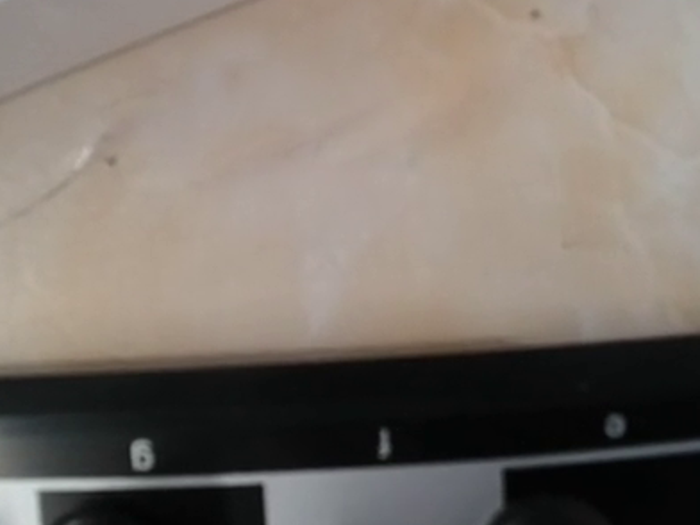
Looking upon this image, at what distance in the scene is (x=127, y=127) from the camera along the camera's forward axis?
137 millimetres

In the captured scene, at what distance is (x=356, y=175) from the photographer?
0.137 m

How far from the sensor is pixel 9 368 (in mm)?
135

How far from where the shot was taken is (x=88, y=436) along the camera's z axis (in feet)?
0.392

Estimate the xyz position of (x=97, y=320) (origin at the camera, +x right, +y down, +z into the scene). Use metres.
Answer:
(-0.039, 0.009, 0.136)

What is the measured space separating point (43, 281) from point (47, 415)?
2.5 centimetres

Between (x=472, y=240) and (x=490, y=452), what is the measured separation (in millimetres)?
33

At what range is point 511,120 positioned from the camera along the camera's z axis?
0.137 meters

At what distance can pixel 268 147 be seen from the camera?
0.137m

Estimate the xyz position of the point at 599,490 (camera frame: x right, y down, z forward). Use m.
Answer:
(0.034, 0.031, 0.120)

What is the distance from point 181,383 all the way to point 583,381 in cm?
5.4

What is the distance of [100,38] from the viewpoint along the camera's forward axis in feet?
0.421

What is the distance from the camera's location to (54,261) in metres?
0.136

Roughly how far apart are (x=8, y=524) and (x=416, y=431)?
2.27 inches

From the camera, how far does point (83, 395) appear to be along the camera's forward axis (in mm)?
120

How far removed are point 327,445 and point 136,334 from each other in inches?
1.42

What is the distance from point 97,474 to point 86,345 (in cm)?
2.4

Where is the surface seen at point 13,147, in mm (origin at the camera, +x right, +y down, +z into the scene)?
(-53, -18, 136)
